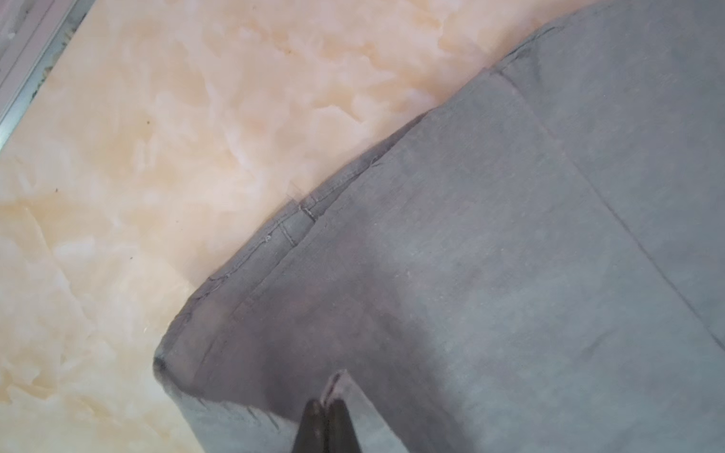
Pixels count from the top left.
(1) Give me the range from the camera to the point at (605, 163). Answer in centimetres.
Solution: 18.0 centimetres.
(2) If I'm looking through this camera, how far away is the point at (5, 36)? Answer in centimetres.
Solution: 18.9 centimetres.
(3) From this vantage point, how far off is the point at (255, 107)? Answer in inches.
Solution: 6.6 inches.
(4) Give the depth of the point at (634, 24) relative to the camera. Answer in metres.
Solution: 0.180 metres.
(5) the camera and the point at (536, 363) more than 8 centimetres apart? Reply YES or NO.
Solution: YES.
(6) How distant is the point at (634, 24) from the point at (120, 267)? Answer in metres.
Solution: 0.292 metres.
